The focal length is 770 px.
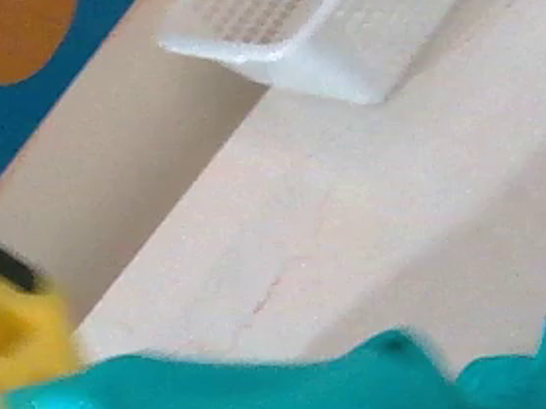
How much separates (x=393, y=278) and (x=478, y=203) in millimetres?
68

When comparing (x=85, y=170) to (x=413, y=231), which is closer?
(x=413, y=231)

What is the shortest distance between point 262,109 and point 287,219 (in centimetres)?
15.9

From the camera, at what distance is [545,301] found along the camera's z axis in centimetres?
40.7

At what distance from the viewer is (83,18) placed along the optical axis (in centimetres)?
70.5

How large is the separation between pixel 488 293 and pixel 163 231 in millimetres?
355

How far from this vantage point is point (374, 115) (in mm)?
599

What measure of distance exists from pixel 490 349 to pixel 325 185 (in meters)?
0.21

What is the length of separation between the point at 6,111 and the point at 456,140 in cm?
40.3

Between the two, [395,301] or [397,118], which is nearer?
[395,301]

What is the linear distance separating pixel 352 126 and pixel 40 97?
294mm

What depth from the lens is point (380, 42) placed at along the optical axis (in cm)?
55.8

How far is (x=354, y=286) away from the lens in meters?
0.51

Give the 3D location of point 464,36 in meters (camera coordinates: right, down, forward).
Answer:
(0.138, -0.121, 0.581)

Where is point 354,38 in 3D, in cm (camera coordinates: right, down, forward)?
(5.4, -11.2, 53.8)

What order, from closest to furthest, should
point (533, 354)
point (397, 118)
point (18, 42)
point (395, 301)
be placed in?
point (533, 354) → point (395, 301) → point (397, 118) → point (18, 42)

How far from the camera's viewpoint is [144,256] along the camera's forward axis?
2.321ft

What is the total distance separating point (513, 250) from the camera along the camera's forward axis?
17.31 inches

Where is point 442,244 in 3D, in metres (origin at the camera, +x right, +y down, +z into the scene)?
(0.102, 0.025, 0.475)

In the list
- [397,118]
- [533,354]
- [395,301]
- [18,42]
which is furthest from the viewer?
[18,42]

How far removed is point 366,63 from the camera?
0.56m

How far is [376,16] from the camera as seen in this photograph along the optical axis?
1.781 feet

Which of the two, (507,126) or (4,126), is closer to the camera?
(507,126)
